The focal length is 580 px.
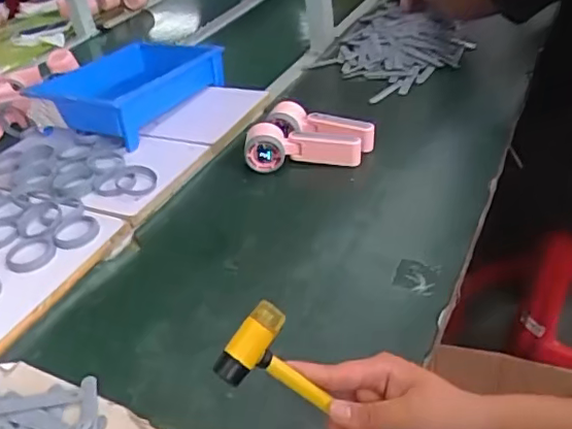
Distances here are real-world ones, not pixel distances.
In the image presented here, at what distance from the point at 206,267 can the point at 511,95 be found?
21.92 inches

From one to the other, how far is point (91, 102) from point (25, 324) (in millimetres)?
380

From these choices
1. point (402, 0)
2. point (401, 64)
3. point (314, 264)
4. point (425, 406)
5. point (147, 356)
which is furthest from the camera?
point (402, 0)

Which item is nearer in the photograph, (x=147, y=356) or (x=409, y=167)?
(x=147, y=356)

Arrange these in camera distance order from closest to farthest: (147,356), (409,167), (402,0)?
(147,356) → (409,167) → (402,0)

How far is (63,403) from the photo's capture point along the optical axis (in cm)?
54.5

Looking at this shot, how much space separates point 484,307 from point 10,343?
1.201 m

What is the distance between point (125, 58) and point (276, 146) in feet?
1.569

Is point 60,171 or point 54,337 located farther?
point 60,171

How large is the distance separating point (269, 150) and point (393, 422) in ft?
1.569

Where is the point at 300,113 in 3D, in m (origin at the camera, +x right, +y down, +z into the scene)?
(0.021, -0.150, 0.869)

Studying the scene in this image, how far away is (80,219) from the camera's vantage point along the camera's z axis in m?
0.767

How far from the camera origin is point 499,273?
1.489 meters

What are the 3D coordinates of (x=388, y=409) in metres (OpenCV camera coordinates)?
(0.074, 0.141, 0.421)

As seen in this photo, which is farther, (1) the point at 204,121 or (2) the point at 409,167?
(1) the point at 204,121

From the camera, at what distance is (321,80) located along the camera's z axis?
1.035 metres

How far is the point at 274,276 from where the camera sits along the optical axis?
66.1 centimetres

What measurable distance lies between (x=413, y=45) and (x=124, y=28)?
1.111 m

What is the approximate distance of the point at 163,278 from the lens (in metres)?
0.661

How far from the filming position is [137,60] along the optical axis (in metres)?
1.149

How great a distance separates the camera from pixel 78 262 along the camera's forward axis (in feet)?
2.369

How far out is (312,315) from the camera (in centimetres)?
60.5

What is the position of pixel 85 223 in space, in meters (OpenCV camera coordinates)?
(-0.265, 0.012, 0.756)
